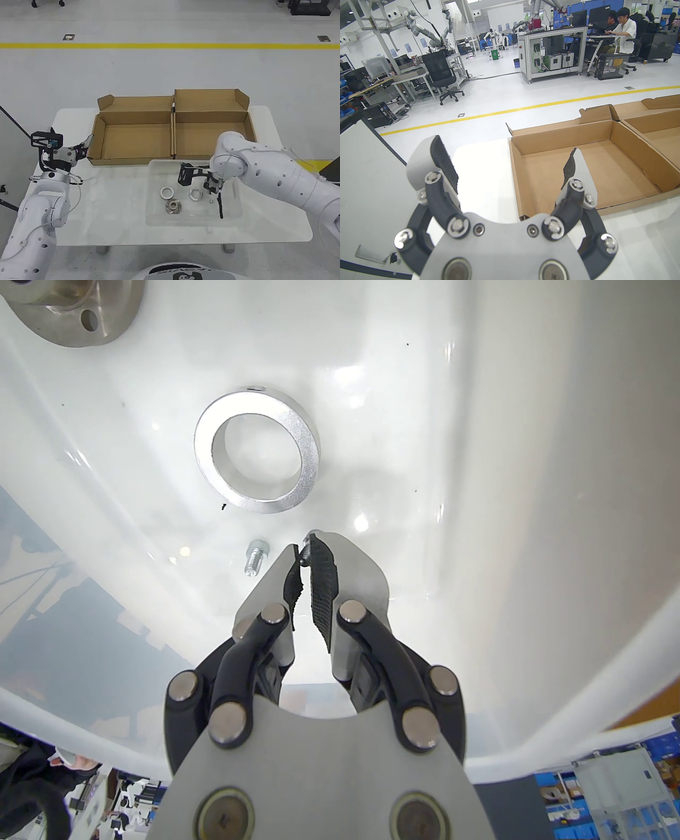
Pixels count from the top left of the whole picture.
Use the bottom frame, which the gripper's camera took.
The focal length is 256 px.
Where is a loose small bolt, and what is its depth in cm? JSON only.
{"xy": [254, 555], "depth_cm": 14.5}
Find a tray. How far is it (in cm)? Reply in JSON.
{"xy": [505, 492], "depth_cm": 12.3}
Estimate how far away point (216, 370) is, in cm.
9.5
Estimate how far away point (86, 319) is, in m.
0.076
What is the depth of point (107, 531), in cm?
15.1
